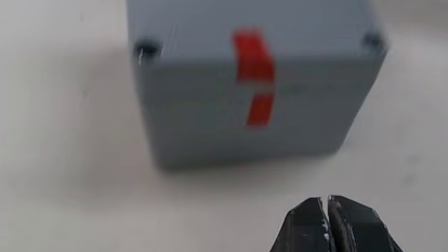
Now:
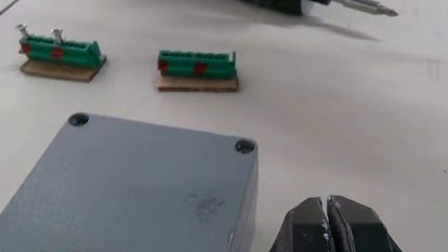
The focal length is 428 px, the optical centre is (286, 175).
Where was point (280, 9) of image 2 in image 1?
out of view
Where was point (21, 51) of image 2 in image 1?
out of view
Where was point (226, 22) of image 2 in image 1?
out of view
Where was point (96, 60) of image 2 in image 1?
out of view
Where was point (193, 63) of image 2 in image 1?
out of view
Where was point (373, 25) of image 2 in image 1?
out of view
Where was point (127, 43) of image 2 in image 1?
out of view
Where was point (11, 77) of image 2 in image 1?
out of view
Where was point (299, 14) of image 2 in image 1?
out of view
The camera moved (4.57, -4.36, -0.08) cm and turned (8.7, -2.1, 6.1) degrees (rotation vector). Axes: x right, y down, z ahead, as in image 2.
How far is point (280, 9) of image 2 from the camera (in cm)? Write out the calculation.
Same point in image 1: out of view, so can't triangulate
Depth by eye ≈ 32.6 cm
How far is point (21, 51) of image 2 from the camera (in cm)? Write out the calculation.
Same point in image 1: out of view, so can't triangulate
Depth by eye ≈ 26.4 cm
